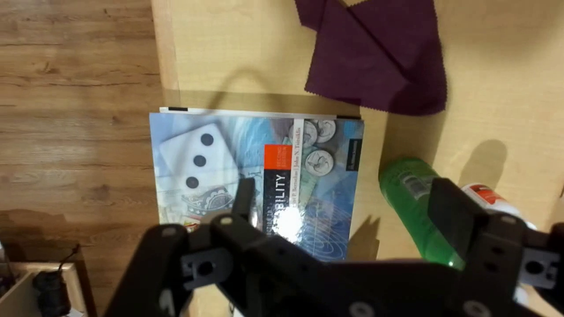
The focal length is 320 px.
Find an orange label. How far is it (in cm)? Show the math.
Position in the image: (276, 151)
Edge pixels: (264, 156), (291, 157)
Apparent span = √((291 − 264)² + (157 − 156)²) = 27 px
True span ≈ 3.2 cm
Depth = focal length × true span ÷ apparent span = 320 × 3.2 ÷ 27 = 37.9 cm
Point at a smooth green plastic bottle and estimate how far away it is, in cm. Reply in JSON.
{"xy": [406, 177], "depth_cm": 35.8}
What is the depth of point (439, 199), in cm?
15.1
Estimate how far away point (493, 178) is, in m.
0.42
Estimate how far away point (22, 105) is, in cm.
115.0
